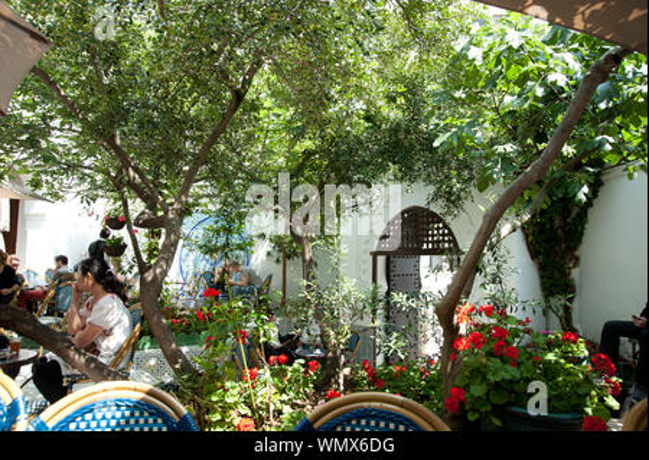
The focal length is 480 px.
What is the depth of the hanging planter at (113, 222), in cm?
765.2
